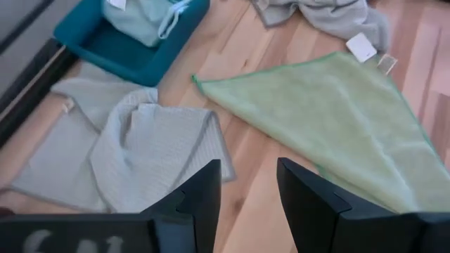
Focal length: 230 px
**Question:** How far forward until the jaws are level with the light blue towel near (144, 21)?
**Answer:** 38.8 centimetres

**Question:** Report the horizontal and vertical correction that brings the gripper in line with the light blue towel near (144, 21).
**Answer:** left: 17.2 centimetres, up: 10.2 centimetres

